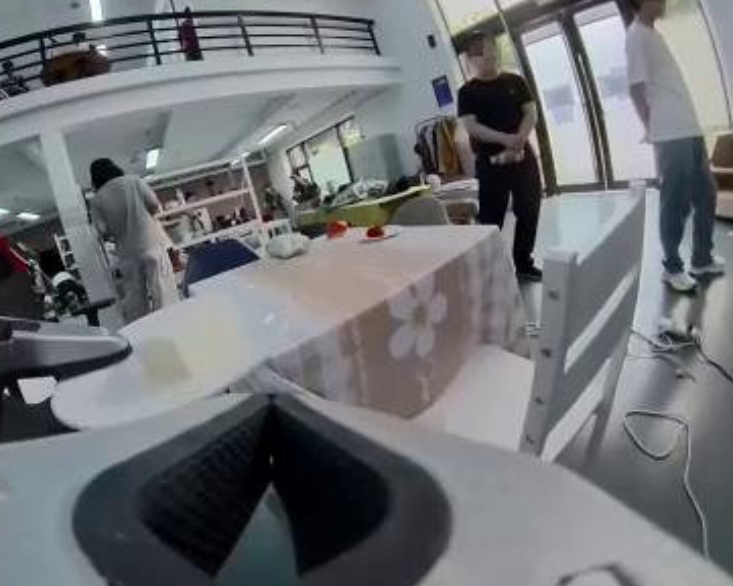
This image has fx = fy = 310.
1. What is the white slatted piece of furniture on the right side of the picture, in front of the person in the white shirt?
It is a white chair.
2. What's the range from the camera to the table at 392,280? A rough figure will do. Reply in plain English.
The distance from the camera to the table at 392,280 is 615 millimeters.
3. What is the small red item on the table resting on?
The small red item is resting on a white plate.
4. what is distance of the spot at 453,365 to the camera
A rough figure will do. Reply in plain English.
From where the picture was taken, the spot at 453,365 is about 755 millimeters away.
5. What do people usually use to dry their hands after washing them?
A towel
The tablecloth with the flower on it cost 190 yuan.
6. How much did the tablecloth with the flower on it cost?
The tablecloth cost 190 yuan.
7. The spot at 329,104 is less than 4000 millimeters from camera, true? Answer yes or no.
No.
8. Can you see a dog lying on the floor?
No, there is no dog on the floor.
